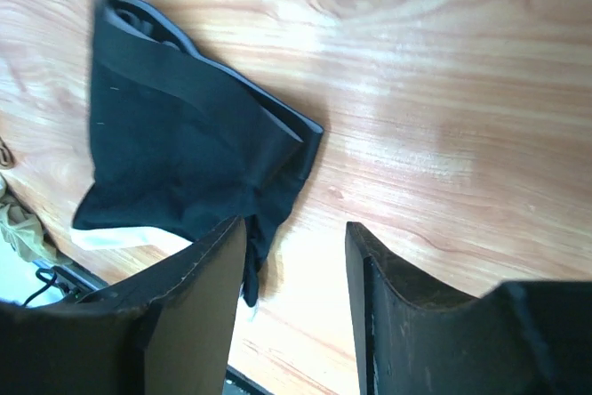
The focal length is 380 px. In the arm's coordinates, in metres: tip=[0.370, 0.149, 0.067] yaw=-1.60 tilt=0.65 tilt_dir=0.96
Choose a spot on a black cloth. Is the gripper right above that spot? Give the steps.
Black cloth: pixel (204, 148)
Spot straight below the gripper: (361, 163)
Error right in the image: about -0.098 m
Error up in the image: about -0.010 m, ignoring height (the point only appears above the landing spot because of the viewpoint)
Image right, in the arm's axes = (cos(yaw), sin(yaw)) = (cos(-1.60), sin(-1.60)) = (-0.029, -1.000)
Image up, in the arm's axes = (-sin(yaw), cos(yaw)) = (1.000, -0.029)
Move = error right * image right + error up * image up = -0.098 * (-0.029, -1.000) + (-0.010) * (1.000, -0.029) = (-0.007, 0.098) m
New position = tip + move = (0.370, 0.149) + (-0.007, 0.098) = (0.363, 0.247) m
Distance to move = sqrt((-0.007)^2 + 0.098^2) = 0.098 m
Lined up (within 0.02 m)? 0.098 >= 0.02, so no
